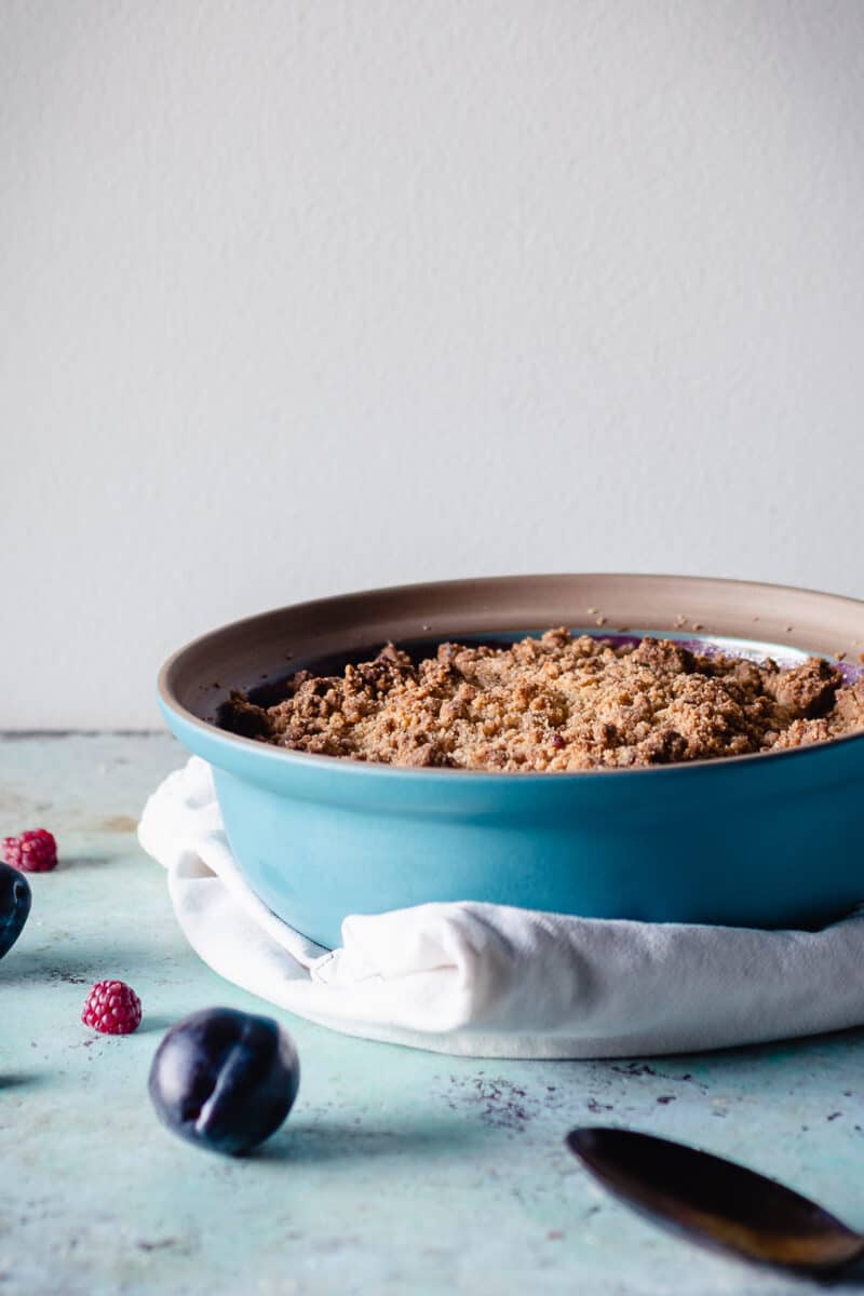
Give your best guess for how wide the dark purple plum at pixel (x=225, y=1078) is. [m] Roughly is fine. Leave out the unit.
0.04

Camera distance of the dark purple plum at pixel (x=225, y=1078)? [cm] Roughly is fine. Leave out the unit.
64

